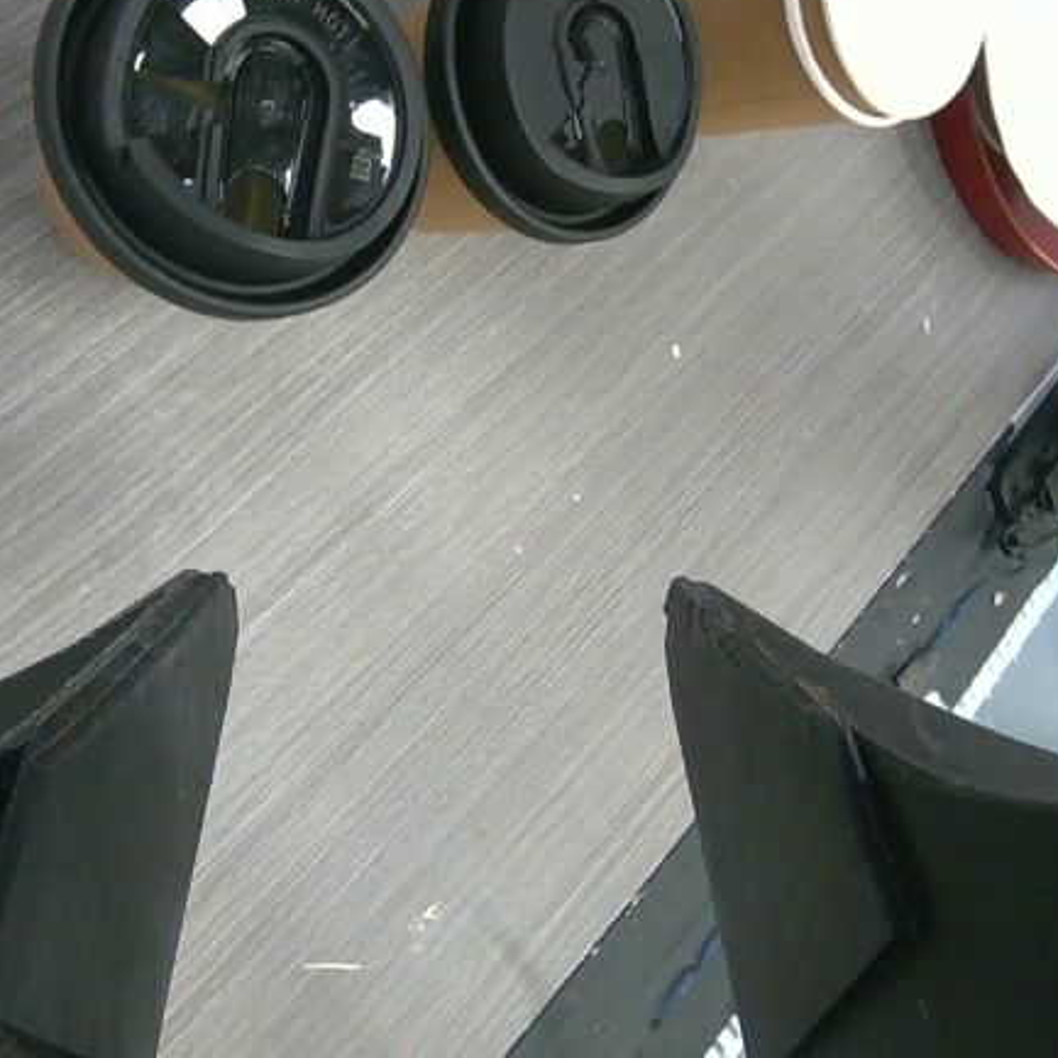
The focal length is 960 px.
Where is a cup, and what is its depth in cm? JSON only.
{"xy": [844, 8], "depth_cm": 30.0}
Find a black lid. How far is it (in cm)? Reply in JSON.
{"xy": [230, 86], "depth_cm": 20.0}
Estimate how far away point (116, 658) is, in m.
0.105
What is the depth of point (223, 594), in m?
0.145
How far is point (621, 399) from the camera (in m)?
0.402
